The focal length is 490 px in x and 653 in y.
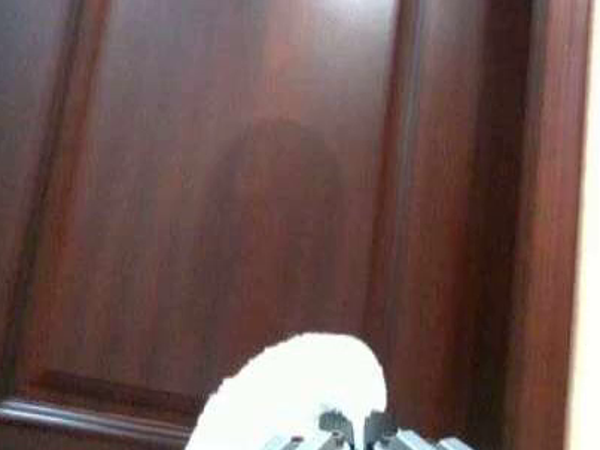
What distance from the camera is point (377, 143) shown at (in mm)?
680

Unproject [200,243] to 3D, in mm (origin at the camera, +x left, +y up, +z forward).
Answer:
(124, -18, 621)

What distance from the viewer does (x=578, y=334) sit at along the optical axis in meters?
0.59

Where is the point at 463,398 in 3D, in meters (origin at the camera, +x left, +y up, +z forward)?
(-0.223, -0.177, 0.639)

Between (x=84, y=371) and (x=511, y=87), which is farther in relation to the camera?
(x=511, y=87)

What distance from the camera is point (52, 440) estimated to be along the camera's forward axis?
1.835ft

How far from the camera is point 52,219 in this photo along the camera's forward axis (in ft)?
1.94

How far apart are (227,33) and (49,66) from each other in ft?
0.71

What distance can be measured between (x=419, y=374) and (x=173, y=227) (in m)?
0.35

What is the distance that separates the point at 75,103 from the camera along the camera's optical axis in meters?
0.61

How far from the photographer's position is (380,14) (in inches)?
27.86

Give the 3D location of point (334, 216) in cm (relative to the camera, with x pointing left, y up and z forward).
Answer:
(-4.7, 0.8, 65.6)

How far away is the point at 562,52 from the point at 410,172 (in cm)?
22.6

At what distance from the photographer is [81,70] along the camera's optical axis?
0.62 meters

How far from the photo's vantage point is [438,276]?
0.67 metres

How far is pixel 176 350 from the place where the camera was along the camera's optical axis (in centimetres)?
59.9

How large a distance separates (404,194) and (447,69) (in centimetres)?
16.1

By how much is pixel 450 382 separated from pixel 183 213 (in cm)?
39.1

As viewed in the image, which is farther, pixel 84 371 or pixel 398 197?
pixel 398 197

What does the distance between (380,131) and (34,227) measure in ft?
1.46
